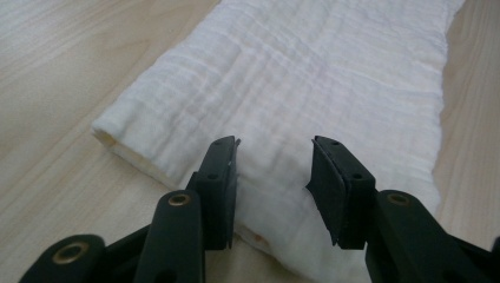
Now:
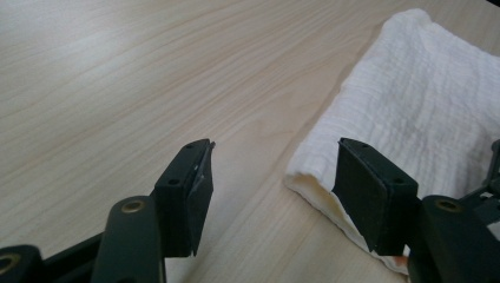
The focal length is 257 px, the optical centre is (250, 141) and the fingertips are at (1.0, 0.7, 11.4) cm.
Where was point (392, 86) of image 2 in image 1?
[279, 0]
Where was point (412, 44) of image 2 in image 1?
out of view
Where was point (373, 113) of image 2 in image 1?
[239, 33]
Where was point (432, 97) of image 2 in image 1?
[340, 12]
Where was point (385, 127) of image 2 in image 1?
[258, 51]
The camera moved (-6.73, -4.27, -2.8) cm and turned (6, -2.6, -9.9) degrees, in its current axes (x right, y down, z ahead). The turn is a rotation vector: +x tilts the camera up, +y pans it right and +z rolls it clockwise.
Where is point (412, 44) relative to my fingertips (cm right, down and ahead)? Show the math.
Same point in image 1: out of view, so can't triangulate
Estimated depth ≈ 26.1 cm
Right of the camera ≈ 16.6 cm
Down from the camera ≈ -10.0 cm
From the fingertips = (right, down, depth) - fingertips = (16.6, -10.0, 26.1) - (1.0, 0.7, 11.4) = (15.6, -10.7, 14.7) cm
Between the fingers? no
